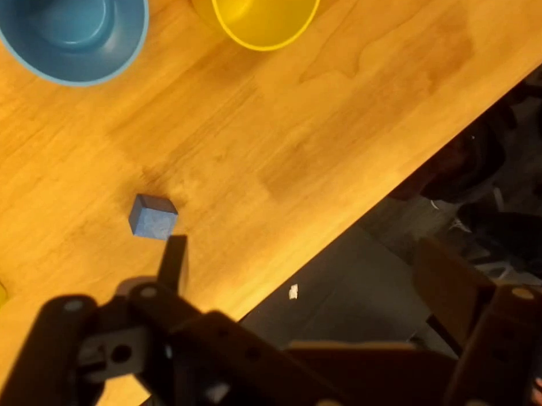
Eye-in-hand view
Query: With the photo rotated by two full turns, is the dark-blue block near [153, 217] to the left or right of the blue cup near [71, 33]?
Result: Right.
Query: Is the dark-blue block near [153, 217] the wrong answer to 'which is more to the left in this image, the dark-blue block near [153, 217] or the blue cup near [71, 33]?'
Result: Yes.
